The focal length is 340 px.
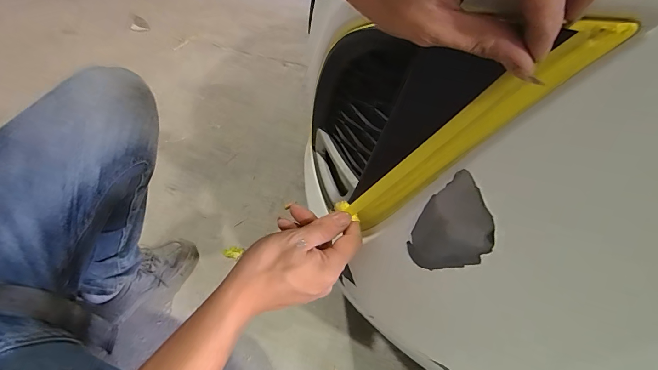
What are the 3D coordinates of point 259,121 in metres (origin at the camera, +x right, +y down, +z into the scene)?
(-0.246, -0.227, 1.220)

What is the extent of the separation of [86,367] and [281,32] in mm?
1867

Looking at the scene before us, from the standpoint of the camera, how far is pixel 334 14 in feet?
5.406

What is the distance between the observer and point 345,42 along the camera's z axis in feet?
1.113

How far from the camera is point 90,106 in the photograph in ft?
1.349

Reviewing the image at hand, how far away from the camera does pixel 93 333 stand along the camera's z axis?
378mm

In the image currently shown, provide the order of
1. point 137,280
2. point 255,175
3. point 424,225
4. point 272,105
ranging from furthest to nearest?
point 272,105
point 255,175
point 137,280
point 424,225

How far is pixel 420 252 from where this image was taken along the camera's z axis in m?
0.301

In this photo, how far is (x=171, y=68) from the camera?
150.9 cm

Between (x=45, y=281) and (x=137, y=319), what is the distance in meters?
0.358

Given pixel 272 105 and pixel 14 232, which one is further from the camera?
pixel 272 105

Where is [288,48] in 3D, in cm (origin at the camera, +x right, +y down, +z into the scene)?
(-21.1, -70.7, 177.2)

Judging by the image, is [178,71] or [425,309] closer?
[425,309]

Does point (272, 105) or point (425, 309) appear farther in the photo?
point (272, 105)

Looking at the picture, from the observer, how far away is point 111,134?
0.419m

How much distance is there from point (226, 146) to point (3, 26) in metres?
1.526

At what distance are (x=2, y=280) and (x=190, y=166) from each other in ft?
2.325

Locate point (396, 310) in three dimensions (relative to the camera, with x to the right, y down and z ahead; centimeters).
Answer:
(7.3, 13.7, 37.5)

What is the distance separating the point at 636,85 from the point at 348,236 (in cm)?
24.9

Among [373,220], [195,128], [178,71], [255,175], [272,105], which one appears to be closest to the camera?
[373,220]

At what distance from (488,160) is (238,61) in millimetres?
1482

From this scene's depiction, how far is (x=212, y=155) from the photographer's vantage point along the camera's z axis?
106.2 centimetres

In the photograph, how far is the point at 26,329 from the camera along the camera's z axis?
1.037 feet
